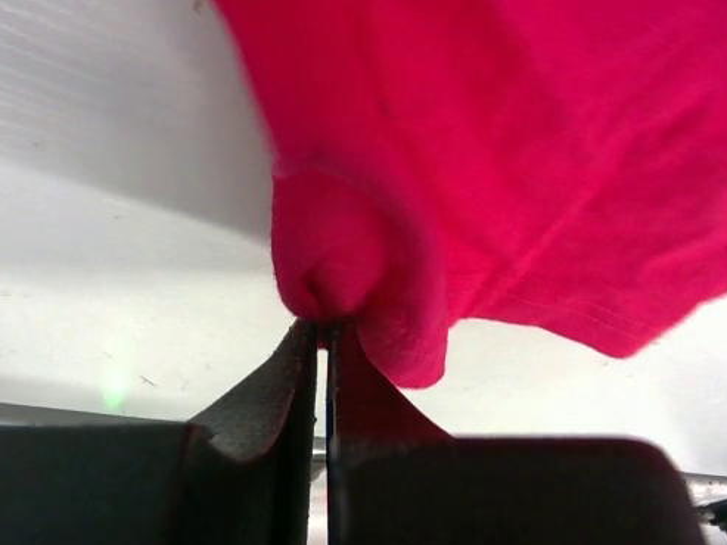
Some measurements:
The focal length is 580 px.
Q: Tell me how far into the scene the surface at [446, 53] sits, measured from the camera.
A: Somewhere near 0.107 m.
Q: What's the range from the camera to the surface at [213, 413]?
A: It's about 0.084 m away.
Q: What is the distance between the camera and the surface at [558, 156]?
A: I'd estimate 0.132 m.
